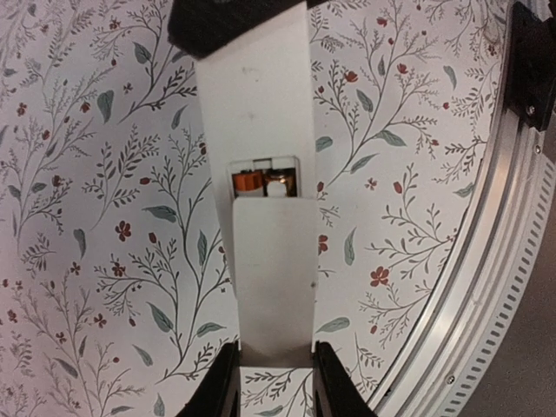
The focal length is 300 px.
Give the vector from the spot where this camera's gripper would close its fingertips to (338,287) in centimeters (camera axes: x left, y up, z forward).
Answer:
(-5.3, -1.8, 14.8)

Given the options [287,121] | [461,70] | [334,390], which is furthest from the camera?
[461,70]

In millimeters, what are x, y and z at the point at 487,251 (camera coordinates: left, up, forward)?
(-216, -48, 246)

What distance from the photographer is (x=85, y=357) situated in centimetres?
23.1

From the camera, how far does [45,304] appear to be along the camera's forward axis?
231mm

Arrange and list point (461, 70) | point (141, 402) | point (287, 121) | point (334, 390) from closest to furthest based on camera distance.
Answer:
1. point (334, 390)
2. point (287, 121)
3. point (141, 402)
4. point (461, 70)

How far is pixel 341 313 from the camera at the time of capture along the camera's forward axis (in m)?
0.240

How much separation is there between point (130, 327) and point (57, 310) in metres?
0.088

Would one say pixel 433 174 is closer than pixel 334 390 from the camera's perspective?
No

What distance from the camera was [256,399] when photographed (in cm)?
23.5

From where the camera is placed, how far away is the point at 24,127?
0.777 ft

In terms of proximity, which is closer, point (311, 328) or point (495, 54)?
point (311, 328)

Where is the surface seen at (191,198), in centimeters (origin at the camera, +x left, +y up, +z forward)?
(7.0, 0.5, 24.0)

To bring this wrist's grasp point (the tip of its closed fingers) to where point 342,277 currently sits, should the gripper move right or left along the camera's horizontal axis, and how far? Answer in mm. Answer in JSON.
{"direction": "right", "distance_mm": 57}

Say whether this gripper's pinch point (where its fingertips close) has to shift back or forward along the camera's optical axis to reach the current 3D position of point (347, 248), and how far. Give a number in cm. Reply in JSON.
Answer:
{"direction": "forward", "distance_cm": 15.0}

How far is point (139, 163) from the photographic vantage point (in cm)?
24.0

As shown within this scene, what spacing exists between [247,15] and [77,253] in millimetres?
263

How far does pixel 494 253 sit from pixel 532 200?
8.5 centimetres

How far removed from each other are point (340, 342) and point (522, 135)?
303 millimetres

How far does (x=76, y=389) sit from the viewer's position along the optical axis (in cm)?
22.9

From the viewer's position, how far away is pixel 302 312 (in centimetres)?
8.9

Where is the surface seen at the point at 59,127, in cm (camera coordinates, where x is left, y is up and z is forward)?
(21.8, 7.8, 23.8)

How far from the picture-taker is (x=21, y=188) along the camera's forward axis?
0.235 meters

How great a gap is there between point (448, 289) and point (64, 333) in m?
0.385

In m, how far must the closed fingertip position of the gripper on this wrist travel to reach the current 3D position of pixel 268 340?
0.008

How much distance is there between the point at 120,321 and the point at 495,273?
37.4 centimetres
